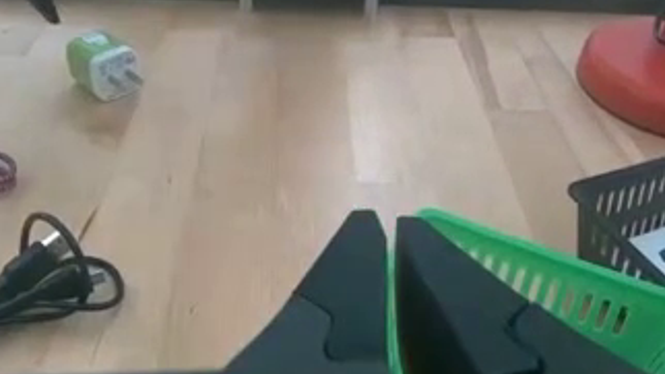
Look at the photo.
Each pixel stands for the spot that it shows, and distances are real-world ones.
Between point column 486, row 27 and point column 378, row 36, the distance is 9.9 centimetres.
Of the two, point column 378, row 36 and point column 649, row 290, the farther is point column 378, row 36.
Along the camera's viewing axis, point column 486, row 27 is 56.8 centimetres out.
